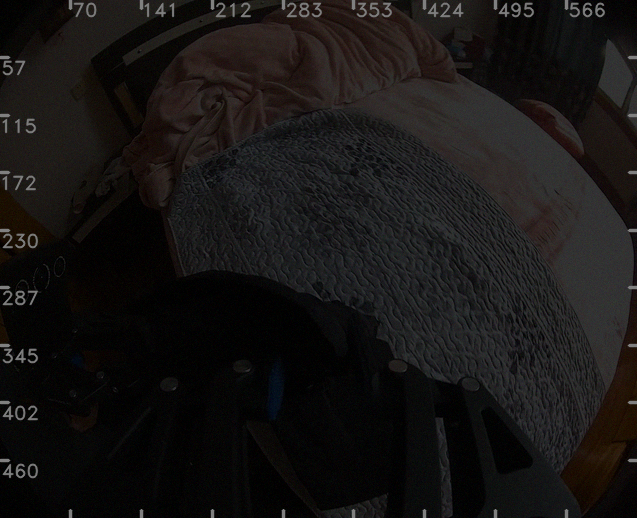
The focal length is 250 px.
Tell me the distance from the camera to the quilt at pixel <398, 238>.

513 mm

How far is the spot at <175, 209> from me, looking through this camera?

602 mm

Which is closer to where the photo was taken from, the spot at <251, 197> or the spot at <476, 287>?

the spot at <476, 287>

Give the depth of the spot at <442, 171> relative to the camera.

593 mm

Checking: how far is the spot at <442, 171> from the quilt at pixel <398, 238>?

280 mm

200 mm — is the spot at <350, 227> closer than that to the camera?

nope

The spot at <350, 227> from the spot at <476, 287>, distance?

312 mm

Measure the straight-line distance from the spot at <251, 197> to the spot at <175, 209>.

238 mm

